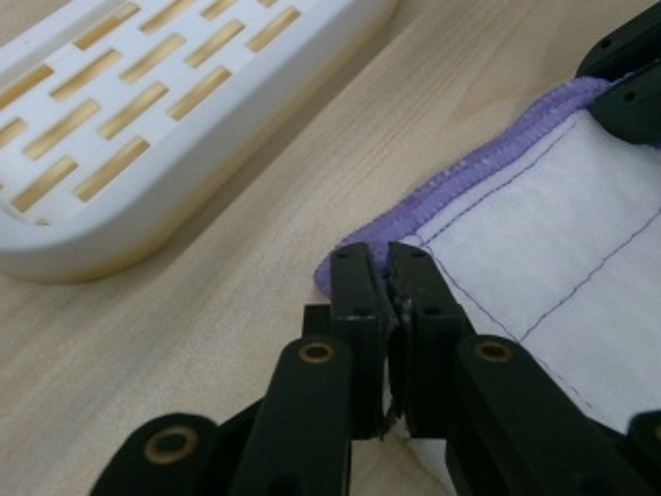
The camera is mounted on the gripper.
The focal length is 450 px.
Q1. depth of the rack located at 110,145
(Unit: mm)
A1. around 115 mm

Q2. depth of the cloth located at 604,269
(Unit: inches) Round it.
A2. around 5 in

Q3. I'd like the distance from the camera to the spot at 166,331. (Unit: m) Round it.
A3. around 0.11 m

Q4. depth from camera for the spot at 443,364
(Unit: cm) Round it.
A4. around 7 cm

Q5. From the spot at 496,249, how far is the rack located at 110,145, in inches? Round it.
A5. around 4 in

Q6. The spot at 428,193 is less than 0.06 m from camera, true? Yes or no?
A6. no

